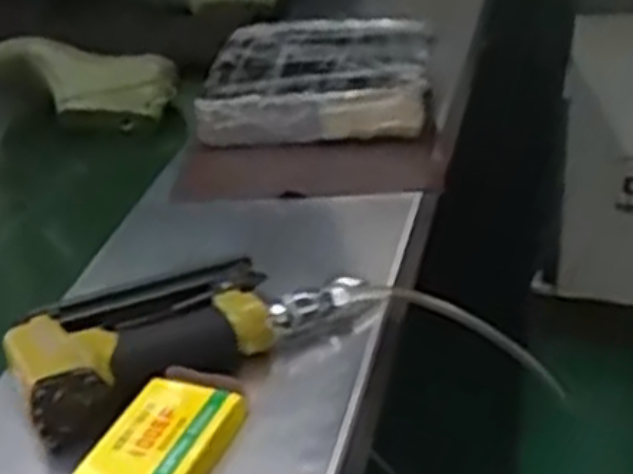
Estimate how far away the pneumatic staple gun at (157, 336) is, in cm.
72.1
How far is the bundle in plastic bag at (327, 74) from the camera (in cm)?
106.6
